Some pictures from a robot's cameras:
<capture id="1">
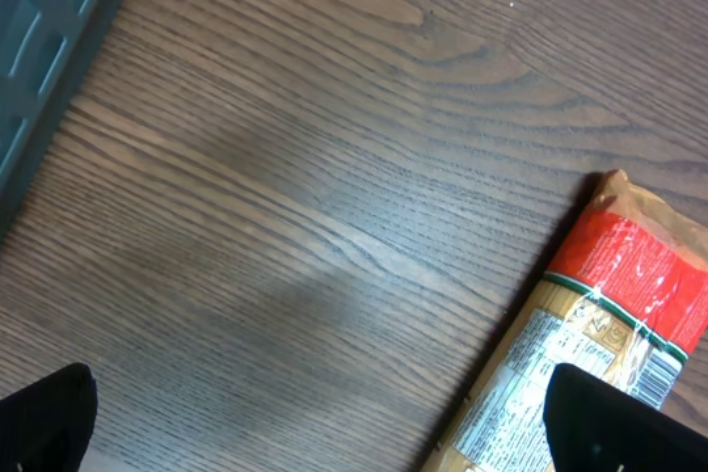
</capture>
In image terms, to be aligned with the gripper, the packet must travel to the left.
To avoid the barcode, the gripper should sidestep left.
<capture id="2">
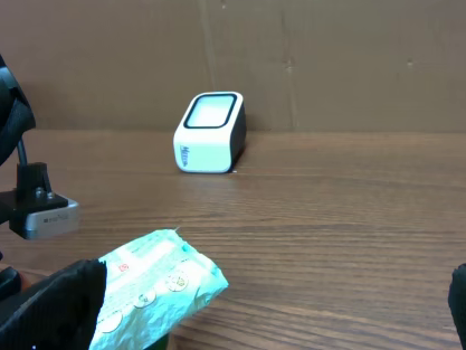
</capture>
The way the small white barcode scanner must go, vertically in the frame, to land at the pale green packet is down.
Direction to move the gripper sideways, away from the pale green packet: right.
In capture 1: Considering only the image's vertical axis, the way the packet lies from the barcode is up.
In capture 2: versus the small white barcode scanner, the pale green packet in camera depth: closer
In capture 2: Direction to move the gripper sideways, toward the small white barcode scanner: left.
